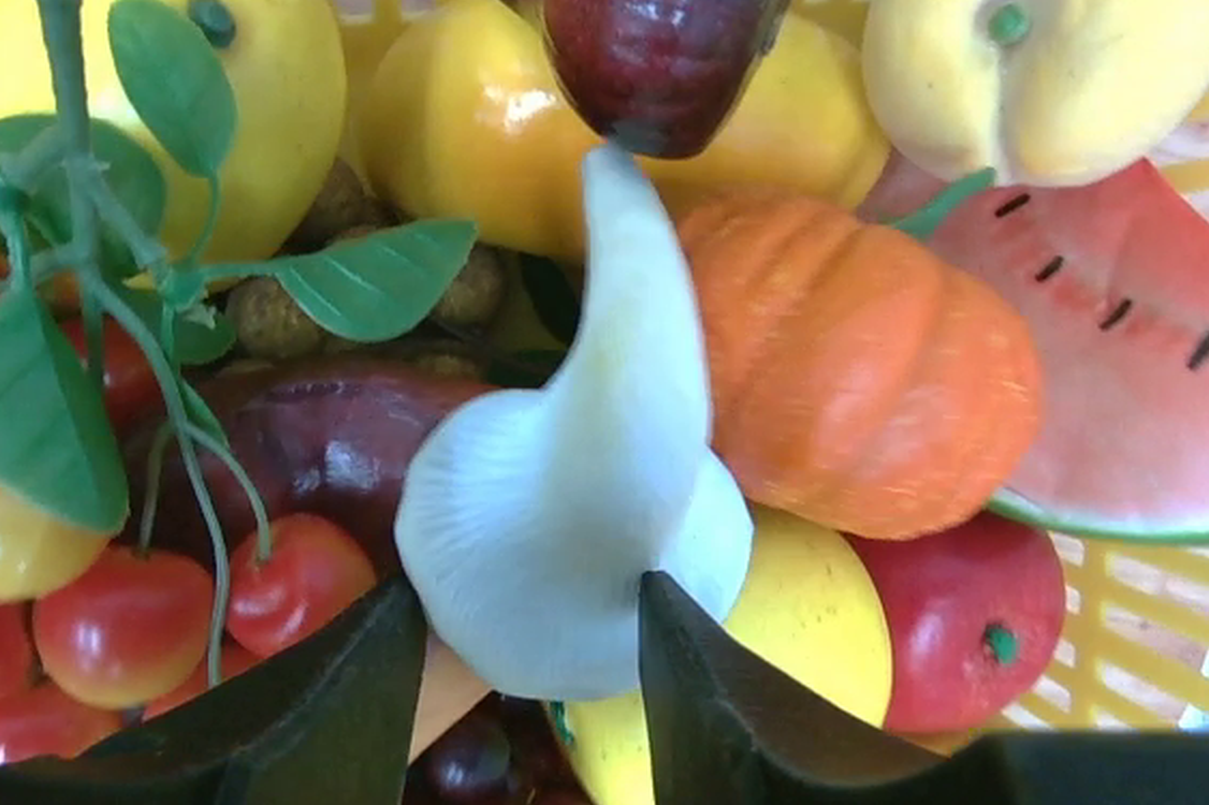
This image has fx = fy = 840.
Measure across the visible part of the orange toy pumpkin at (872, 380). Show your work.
Real span ~ 6.1 cm
Endpoints: (844, 211), (898, 537)
Apparent span = sqrt((898 - 844)**2 + (537 - 211)**2) = 330 px
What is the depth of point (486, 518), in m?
0.12
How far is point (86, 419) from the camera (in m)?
0.11
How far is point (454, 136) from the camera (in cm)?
17.1
